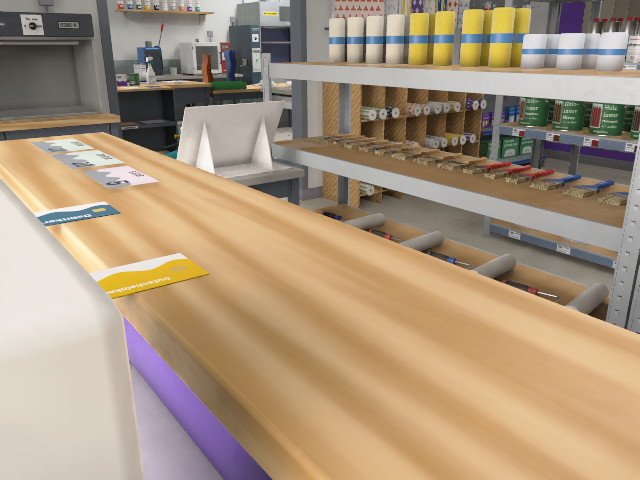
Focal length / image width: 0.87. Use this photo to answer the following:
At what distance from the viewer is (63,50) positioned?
3.427 meters

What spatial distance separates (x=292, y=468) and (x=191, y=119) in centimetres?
192.7

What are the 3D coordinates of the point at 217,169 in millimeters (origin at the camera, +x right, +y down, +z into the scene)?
(-410, -282, 2246)

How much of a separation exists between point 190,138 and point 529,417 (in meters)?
1.982

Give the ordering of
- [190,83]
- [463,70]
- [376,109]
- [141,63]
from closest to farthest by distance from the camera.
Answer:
[463,70], [376,109], [190,83], [141,63]

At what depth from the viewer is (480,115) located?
17.190ft

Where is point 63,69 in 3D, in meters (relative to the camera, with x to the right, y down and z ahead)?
(-1.578, -1.049, 3.454)

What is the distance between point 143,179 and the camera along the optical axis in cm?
70.2

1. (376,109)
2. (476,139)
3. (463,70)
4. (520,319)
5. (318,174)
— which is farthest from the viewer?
(476,139)

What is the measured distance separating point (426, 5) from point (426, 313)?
5.072 m

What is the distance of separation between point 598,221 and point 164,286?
126.3cm

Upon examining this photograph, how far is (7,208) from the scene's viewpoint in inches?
9.94

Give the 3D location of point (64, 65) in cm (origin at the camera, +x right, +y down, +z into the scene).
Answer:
(-157.1, -107.3, 345.1)

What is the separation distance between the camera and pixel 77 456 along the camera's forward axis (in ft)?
0.545

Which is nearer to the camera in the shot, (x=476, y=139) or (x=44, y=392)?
(x=44, y=392)

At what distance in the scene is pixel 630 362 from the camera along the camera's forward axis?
29.6 centimetres

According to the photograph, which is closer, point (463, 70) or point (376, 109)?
point (463, 70)

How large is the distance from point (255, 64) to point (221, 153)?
6.102 metres

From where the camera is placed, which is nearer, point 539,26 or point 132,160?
point 132,160

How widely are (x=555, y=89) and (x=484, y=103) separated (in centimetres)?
394.8

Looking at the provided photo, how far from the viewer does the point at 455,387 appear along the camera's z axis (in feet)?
0.903

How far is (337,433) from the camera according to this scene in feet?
0.797

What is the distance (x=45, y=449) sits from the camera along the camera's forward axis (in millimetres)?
160
